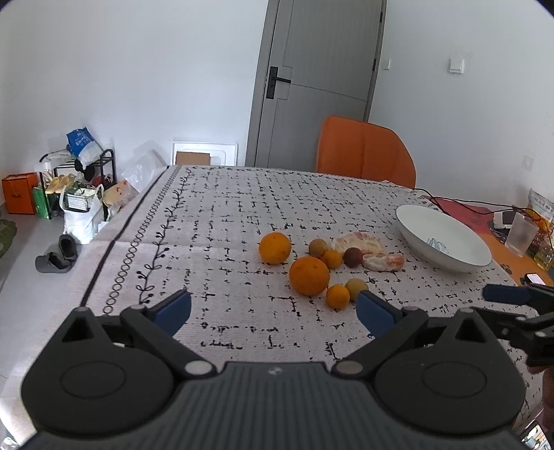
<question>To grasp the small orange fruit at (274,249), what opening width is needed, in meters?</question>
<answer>approx. 0.038 meters</answer>
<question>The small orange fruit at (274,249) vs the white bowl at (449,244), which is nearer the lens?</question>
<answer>the small orange fruit</answer>
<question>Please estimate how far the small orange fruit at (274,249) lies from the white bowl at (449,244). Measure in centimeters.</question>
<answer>approx. 35.6 centimeters</answer>
